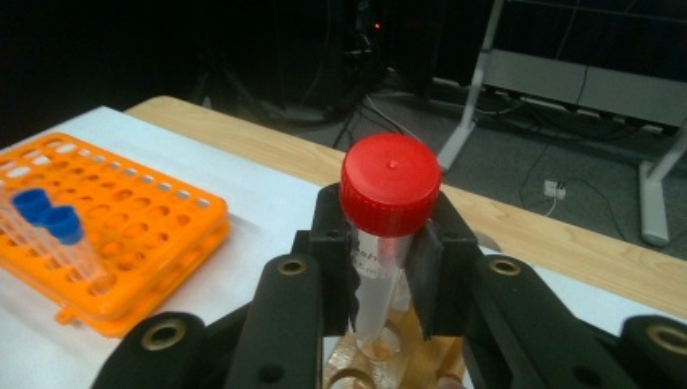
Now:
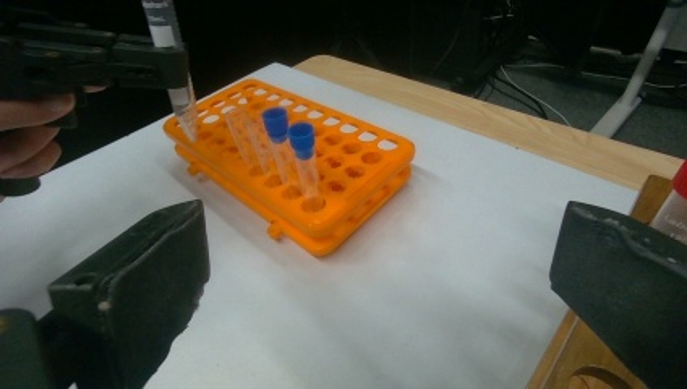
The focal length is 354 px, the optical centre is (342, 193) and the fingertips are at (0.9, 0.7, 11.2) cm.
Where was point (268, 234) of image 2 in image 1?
[57, 321]
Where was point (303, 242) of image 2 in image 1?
[98, 325]
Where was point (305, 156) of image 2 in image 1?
[69, 242]
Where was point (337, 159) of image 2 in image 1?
[144, 224]
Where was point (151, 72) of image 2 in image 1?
out of view
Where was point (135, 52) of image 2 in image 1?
out of view
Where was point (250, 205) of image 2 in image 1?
[37, 288]
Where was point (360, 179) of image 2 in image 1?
[164, 245]
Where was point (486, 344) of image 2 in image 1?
out of view
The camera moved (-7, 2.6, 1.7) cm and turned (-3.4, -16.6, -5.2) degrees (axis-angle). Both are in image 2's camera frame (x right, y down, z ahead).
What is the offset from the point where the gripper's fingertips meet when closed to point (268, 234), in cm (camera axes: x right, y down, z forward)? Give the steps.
Same point in image 1: (57, 321)
Lens distortion: small
Without the rotation = (57, 321) rotated by (3.4, 16.6, 5.2) degrees = (193, 262)
Shift in x = 193 − 268 = -75 px
Pixels from centre = 193 − 342 = -149 px
Depth = (focal length × move right − pixels from centre × move ahead) / shift = (354 × (-7) − (-149) × 1.7) / (-75) = (-2478 − (-253.3)) / (-75) = -2224.7 / (-75) = 29.7 cm
Right of the camera = (x − centre x) × depth / focal length = (268 − 342) × 29.7 / 354 = -6.2 cm
Down from the camera = (y − centre y) × depth / focal length = (234 − 193) × 29.7 / 354 = 3.4 cm
Offset = (right, down, depth) − fingertips = (-6.2, 3.4, 29.7) − (0.9, 0.7, 11.2) = (-7.1, 2.7, 18.5) cm
Between the fingers? no
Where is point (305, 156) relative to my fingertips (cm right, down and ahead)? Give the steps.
Same point in image 1: (69, 242)
Lens distortion: small
Without the rotation = (69, 242) rotated by (3.4, 16.6, 5.2) degrees = (205, 198)
Shift in x = 205 − 305 = -100 px
Pixels from centre = 205 − 342 = -137 px
Depth = (focal length × move right − pixels from centre × move ahead) / shift = (354 × (-7) − (-137) × 1.7) / (-100) = (-2478 − (-232.9)) / (-100) = -2245.1 / (-100) = 22.5 cm
Right of the camera = (x − centre x) × depth / focal length = (305 − 342) × 22.5 / 354 = -2.4 cm
Down from the camera = (y − centre y) × depth / focal length = (156 − 193) × 22.5 / 354 = -2.4 cm
Offset = (right, down, depth) − fingertips = (-2.4, -2.4, 22.5) − (0.9, 0.7, 11.2) = (-3.3, -3.1, 11.3) cm
Between the fingers? no
